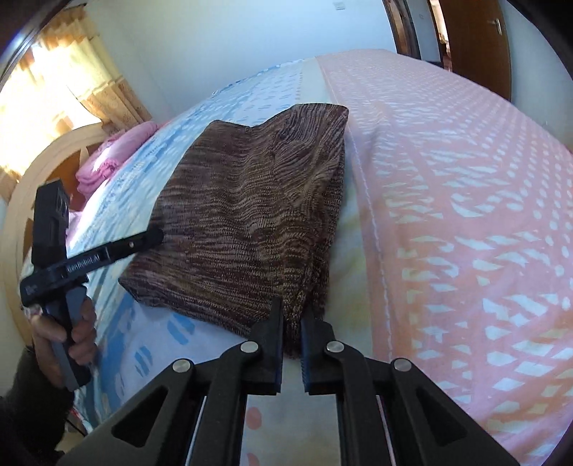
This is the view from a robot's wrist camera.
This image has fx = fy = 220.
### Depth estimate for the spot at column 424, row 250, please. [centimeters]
From the lens, the spot at column 424, row 250 is about 11.9 cm away.

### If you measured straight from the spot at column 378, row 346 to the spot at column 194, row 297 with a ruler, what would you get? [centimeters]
The segment joining the spot at column 378, row 346 and the spot at column 194, row 297 has a length of 12.5 cm.

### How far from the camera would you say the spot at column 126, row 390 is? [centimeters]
The camera is separated from the spot at column 126, row 390 by 13.2 cm.

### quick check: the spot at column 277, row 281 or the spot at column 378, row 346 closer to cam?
Between the spot at column 378, row 346 and the spot at column 277, row 281, the nearer to the camera turns out to be the spot at column 378, row 346.

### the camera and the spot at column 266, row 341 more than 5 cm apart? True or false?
true

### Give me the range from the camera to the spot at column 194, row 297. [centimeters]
Seen from the camera, the spot at column 194, row 297 lies at a depth of 14.6 cm.

